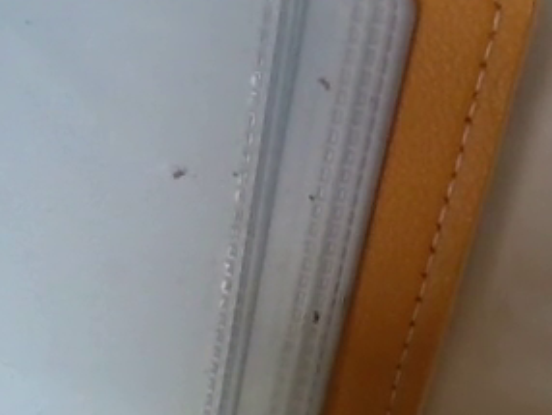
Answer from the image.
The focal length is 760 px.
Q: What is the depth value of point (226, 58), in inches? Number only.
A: 3.0
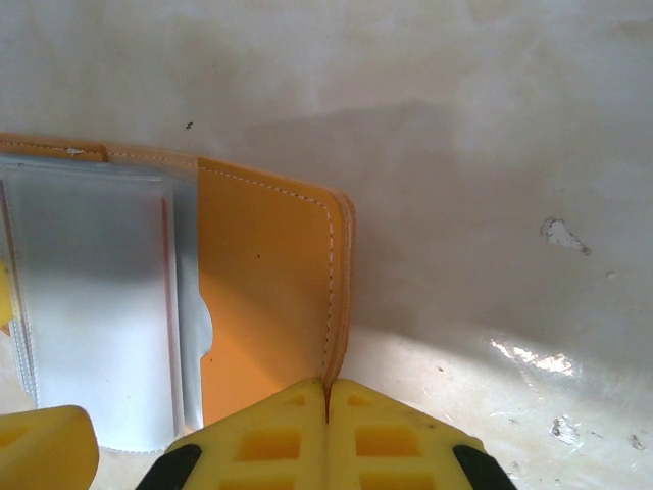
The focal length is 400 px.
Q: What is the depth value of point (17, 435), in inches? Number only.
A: 2.6
